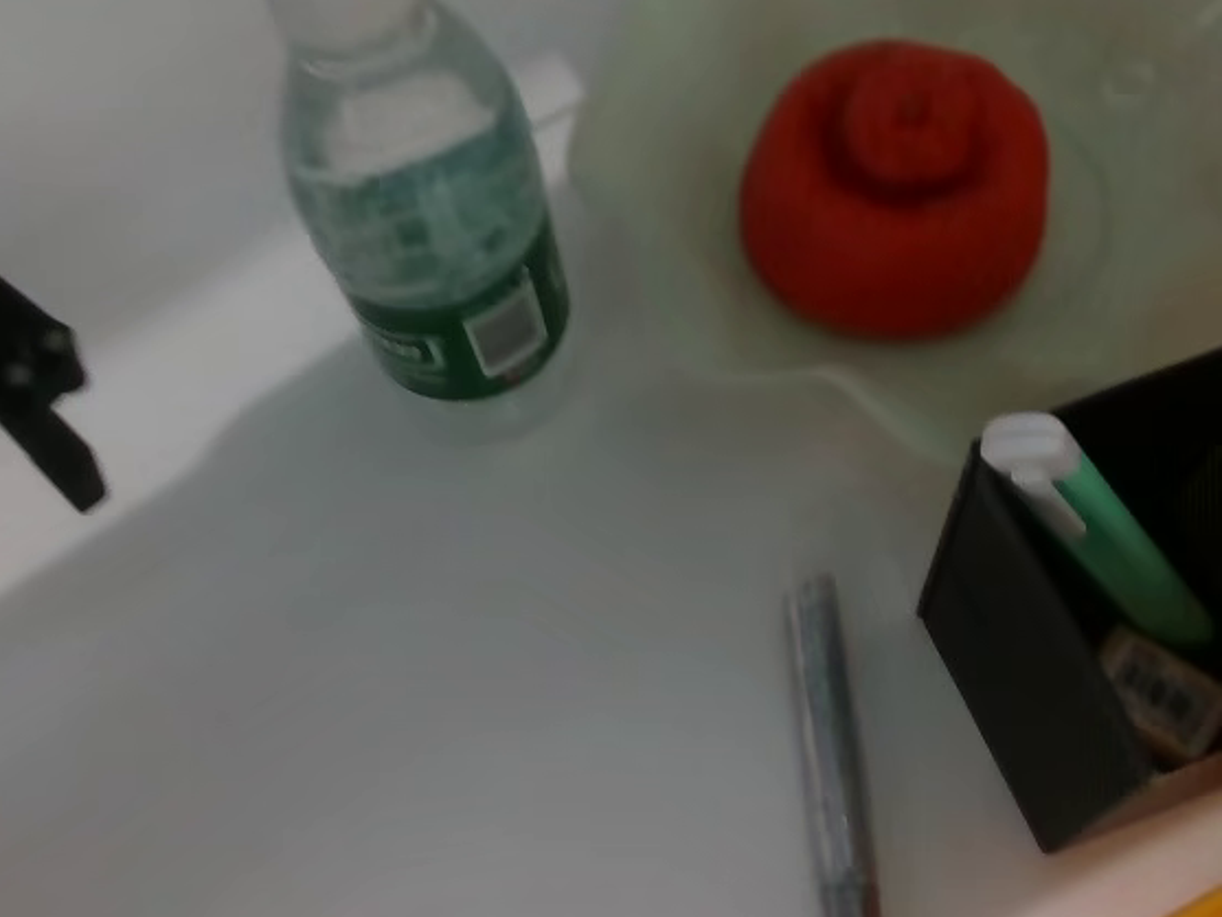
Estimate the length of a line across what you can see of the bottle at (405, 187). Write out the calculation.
Real size ≈ 5.8 cm
Endpoints: (299, 211), (537, 159)
Apparent size = √((537 − 299)² + (211 − 159)²) = 244 px
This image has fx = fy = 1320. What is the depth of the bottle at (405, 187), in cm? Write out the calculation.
Distance = focal length × real size / apparent size = 1320 × 5.8 / 244 = 31.4 cm
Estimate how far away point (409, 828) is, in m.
0.349
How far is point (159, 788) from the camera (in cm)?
36.4
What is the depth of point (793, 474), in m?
0.376
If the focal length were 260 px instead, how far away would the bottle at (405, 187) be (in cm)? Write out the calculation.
Distance = focal length × real size / apparent size = 260 × 5.8 / 244 = 6.2 cm
